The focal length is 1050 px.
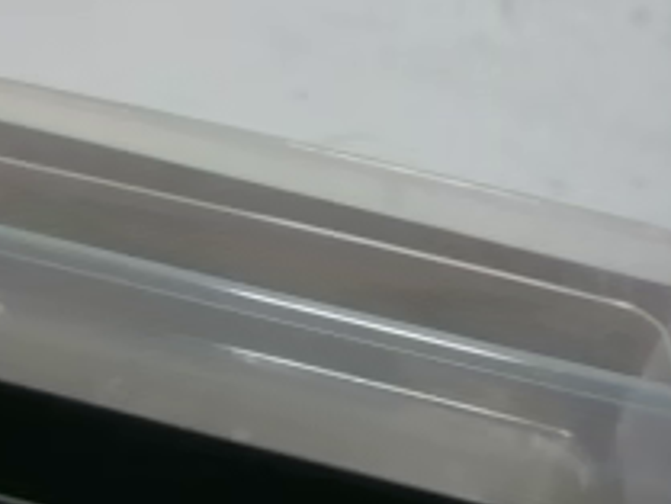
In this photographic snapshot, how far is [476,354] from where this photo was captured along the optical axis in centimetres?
31.9

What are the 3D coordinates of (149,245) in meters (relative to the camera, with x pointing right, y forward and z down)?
(-0.083, 0.453, -0.002)

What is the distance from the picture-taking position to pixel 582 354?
16.87 inches

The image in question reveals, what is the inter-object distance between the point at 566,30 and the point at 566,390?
31.3 cm

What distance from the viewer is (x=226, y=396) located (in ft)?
1.160

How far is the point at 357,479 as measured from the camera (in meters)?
0.331

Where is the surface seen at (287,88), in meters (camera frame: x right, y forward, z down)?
(-0.031, 0.622, -0.095)

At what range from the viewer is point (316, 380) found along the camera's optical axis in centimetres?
34.1

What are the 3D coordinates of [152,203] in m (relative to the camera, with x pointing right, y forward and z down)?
(-0.080, 0.449, -0.020)

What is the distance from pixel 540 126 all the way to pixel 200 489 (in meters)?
0.345

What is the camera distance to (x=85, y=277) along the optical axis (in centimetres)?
33.7

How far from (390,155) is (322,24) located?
0.280ft

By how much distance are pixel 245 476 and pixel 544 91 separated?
341mm

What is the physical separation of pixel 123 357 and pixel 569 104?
13.35 inches

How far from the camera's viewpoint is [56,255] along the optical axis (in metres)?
0.329

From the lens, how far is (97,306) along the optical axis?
34.3 centimetres

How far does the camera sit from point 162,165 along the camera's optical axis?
1.464 feet
